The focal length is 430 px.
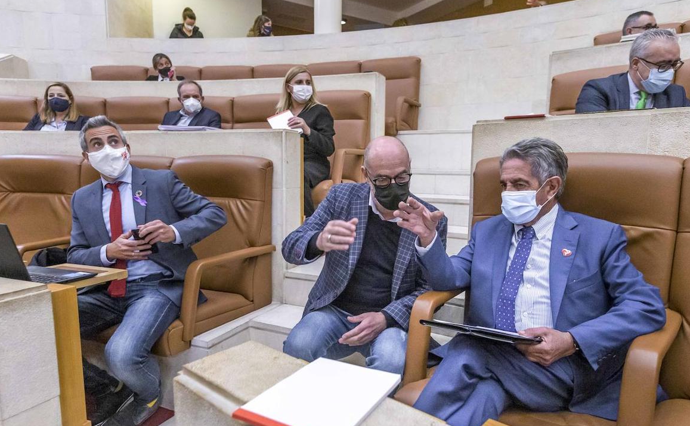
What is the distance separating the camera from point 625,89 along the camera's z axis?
2.07 meters

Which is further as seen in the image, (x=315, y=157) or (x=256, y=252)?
(x=315, y=157)

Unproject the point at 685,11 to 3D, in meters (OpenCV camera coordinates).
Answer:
(2.86, -1.69, 3.61)

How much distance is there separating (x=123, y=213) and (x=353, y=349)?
1.10 meters

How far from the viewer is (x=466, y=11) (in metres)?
8.78

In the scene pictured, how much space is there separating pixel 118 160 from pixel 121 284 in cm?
51

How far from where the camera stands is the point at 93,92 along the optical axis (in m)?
4.56

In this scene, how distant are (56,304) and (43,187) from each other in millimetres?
1486

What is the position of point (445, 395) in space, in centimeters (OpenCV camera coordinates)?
(25, 46, 108)

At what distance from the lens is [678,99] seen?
2.00 m

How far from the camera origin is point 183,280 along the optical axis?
1757 millimetres

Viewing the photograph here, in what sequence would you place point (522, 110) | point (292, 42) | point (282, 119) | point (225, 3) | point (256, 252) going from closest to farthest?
point (256, 252), point (282, 119), point (522, 110), point (292, 42), point (225, 3)

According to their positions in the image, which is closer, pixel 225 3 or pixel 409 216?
pixel 409 216

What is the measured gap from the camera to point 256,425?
0.63 meters

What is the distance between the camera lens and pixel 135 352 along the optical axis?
1512 mm

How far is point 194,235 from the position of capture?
1717 mm

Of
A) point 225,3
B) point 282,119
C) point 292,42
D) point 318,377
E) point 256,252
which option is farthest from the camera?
point 225,3

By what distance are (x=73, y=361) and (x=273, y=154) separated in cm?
118

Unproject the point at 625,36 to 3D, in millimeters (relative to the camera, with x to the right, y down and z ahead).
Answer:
(1944, -1219, 2978)

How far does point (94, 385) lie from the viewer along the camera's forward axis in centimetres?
178

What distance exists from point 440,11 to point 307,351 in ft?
30.2

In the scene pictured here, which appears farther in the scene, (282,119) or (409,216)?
(282,119)

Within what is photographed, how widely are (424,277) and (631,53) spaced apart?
60.2 inches
